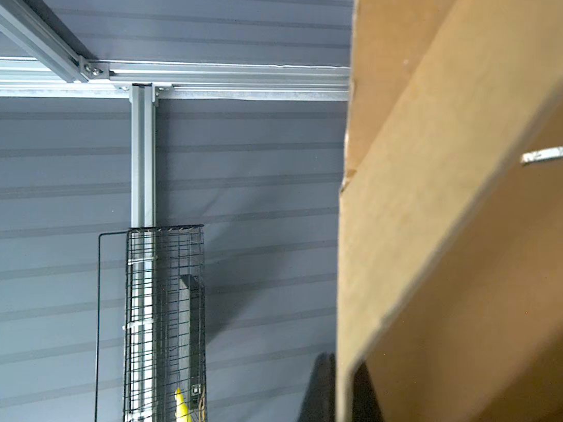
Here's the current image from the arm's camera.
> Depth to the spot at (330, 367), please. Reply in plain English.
The range from the camera to the spot at (330, 367) is 89 mm.
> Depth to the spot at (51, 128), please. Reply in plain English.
The range from the camera to the spot at (51, 128) is 612 mm.
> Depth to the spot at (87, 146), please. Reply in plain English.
The range from the camera to the spot at (87, 146) is 616 mm.
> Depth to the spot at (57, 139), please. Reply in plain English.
The range from the camera to the spot at (57, 139) is 613 mm.
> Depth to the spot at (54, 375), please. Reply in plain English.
The range from the camera to the spot at (54, 375) is 609 mm.
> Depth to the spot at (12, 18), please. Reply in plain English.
The range from the camera to the spot at (12, 18) is 423 mm.
